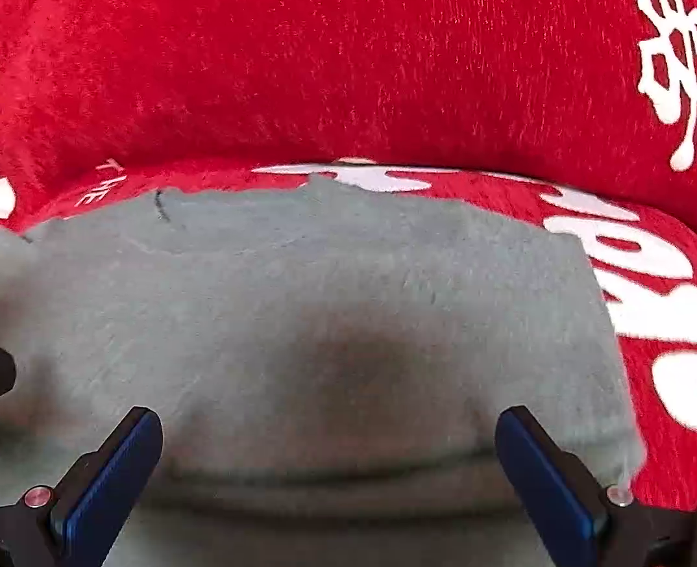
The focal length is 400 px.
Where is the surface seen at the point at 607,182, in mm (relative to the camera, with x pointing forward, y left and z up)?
(287, -227, 89)

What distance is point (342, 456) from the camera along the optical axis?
132 millimetres

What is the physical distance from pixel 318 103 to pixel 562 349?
9.02 inches

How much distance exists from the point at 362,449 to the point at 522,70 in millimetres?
263

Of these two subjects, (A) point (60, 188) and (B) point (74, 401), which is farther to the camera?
(A) point (60, 188)

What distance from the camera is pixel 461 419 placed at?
13.8 centimetres

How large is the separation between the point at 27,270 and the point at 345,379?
0.24m

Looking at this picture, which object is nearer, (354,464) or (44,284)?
(354,464)

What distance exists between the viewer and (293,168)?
1.085 feet

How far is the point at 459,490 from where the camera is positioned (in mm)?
123

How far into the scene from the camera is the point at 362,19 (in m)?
0.23

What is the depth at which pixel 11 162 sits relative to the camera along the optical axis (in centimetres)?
31.9

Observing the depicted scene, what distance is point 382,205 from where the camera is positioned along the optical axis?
0.25 meters

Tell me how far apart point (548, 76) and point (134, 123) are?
33.2 cm

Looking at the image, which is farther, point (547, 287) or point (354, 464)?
point (547, 287)

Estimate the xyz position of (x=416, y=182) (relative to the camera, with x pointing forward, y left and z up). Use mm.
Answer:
(308, -55, 80)

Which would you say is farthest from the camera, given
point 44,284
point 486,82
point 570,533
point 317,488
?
point 486,82

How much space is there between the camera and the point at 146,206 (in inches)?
10.79

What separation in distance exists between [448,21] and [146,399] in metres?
0.29

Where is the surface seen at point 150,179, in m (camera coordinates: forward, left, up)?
(0.336, 0.185, 0.100)

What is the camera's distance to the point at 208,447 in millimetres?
136

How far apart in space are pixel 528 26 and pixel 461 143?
11.0 centimetres

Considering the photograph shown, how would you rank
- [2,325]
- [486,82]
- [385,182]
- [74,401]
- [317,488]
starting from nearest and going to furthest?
[317,488]
[74,401]
[2,325]
[486,82]
[385,182]
